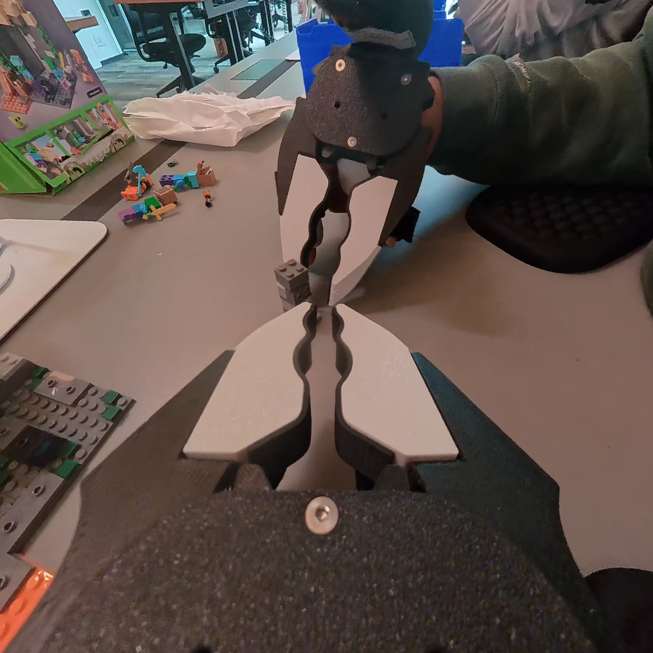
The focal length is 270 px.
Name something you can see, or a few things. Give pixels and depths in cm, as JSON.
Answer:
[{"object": "blue bin", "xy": [311, 53], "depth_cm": 49.4}]

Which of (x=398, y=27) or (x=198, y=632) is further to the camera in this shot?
(x=398, y=27)

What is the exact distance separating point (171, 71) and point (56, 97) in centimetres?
496.4

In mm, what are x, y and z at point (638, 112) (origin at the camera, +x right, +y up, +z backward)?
(251, 172, -220)

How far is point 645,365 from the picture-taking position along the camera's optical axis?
0.576 feet

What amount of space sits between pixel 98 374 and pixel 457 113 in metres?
0.340

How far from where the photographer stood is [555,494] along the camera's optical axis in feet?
0.436

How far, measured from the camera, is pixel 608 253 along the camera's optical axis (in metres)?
0.222

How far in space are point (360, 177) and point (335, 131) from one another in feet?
0.109

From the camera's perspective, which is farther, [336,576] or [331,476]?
[331,476]

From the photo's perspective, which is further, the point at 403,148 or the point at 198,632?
the point at 403,148

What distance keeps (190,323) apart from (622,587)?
0.270 metres

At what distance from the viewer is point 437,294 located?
221 mm

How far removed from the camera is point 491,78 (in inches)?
8.65

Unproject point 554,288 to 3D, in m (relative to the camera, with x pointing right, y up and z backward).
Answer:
(0.182, 0.030, -0.218)

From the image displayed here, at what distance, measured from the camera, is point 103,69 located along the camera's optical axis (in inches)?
158.55

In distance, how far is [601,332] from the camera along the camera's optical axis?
19.2 centimetres

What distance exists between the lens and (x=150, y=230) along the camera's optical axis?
29.5 cm
